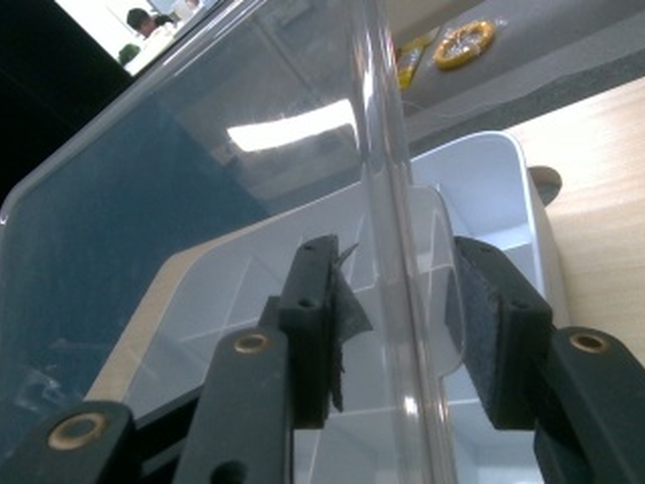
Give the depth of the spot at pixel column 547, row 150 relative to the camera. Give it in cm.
32.4 cm.

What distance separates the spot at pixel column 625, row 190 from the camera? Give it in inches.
10.3 in.

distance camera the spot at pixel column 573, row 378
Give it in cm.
6.2 cm.

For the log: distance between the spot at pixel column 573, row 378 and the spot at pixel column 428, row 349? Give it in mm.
36 mm.

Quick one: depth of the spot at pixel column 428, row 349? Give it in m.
0.094 m.

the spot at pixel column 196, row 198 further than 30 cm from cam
No.

